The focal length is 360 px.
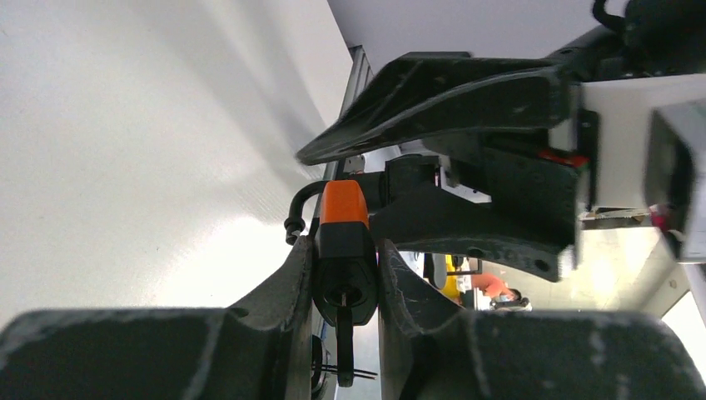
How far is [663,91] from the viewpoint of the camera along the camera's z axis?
129 millimetres

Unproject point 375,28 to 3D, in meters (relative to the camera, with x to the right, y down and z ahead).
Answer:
(0.037, -0.311, 0.644)

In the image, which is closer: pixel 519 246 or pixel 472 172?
pixel 519 246

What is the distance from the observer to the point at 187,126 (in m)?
0.286

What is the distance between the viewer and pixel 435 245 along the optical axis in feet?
0.635

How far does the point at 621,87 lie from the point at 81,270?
28.1cm

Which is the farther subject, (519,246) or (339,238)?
(519,246)

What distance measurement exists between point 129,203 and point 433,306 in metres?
0.229

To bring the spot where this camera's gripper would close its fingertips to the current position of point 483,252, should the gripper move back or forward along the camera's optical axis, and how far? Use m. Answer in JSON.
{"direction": "forward", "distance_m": 0.038}

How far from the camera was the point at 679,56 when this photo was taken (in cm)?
15.6

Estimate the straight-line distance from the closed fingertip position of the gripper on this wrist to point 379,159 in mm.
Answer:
584

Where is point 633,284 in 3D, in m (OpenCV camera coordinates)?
(3.027, 0.908, 3.850)

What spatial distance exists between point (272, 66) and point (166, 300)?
0.272 m

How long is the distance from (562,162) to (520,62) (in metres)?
0.047

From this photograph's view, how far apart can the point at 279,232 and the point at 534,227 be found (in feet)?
0.902

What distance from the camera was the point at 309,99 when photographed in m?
0.479

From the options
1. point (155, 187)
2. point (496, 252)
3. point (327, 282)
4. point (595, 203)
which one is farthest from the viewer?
point (155, 187)

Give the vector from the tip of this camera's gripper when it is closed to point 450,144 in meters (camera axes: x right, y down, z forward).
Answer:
(0.056, -0.049, 0.052)

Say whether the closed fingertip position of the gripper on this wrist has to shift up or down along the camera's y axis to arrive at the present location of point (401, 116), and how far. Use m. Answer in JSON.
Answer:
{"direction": "up", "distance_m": 0.056}

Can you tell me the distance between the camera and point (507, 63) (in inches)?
5.52

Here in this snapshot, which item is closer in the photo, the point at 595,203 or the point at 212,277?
the point at 595,203

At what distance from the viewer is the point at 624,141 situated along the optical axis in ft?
0.469

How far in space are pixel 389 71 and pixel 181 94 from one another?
0.591 feet

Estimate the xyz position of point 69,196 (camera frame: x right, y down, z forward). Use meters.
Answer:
(-0.163, -0.003, 0.202)

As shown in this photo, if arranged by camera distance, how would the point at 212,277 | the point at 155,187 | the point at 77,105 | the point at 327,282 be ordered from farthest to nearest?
the point at 212,277
the point at 155,187
the point at 77,105
the point at 327,282

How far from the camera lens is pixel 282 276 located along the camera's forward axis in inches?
3.92

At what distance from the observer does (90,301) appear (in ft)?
0.680
